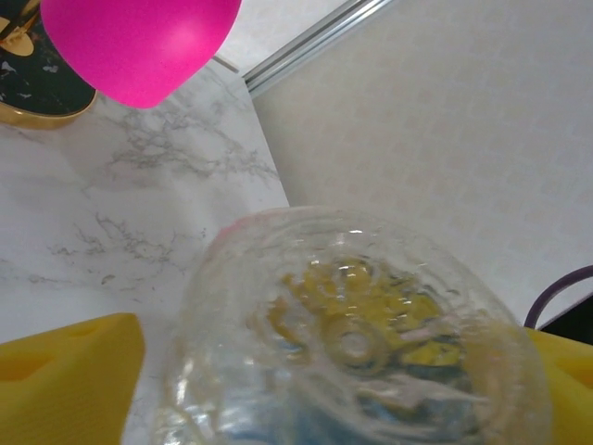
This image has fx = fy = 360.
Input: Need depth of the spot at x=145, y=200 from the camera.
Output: In camera coordinates, the spot at x=145, y=200 has a depth of 0.39m.
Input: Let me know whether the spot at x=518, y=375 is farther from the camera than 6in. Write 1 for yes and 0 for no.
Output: 0
